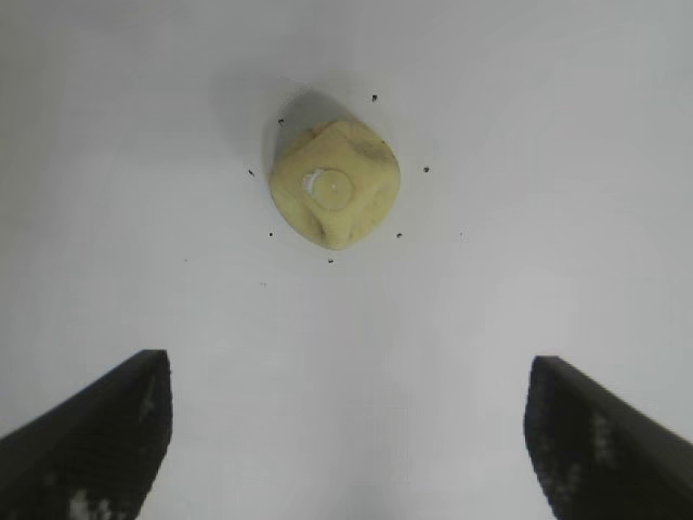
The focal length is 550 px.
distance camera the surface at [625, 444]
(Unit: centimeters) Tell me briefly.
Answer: The distance between the lens and the surface at [625, 444] is 8.5 centimeters.
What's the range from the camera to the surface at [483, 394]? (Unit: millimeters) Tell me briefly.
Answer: From where the picture was taken, the surface at [483, 394] is about 290 millimeters away.
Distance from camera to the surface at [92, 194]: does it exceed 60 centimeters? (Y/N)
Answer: N
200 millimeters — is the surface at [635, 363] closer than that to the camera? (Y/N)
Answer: N
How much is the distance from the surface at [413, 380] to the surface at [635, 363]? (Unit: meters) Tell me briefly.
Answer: The distance from the surface at [413, 380] to the surface at [635, 363] is 0.114 meters.
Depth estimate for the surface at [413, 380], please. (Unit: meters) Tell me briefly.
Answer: The camera sees the surface at [413, 380] at a depth of 0.290 meters.
